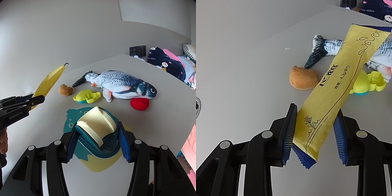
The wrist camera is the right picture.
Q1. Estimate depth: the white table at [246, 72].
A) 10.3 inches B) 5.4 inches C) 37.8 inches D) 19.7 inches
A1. A)

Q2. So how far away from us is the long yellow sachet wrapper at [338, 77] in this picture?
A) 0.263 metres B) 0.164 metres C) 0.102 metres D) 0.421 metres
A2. C)

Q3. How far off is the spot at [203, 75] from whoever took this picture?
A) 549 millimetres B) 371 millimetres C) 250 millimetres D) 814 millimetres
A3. C)

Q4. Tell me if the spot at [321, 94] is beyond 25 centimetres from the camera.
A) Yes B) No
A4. B)

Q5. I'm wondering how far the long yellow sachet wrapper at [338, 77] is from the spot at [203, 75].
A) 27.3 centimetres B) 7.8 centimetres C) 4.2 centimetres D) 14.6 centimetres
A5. A)

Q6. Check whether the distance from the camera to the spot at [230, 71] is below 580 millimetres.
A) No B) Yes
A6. B)

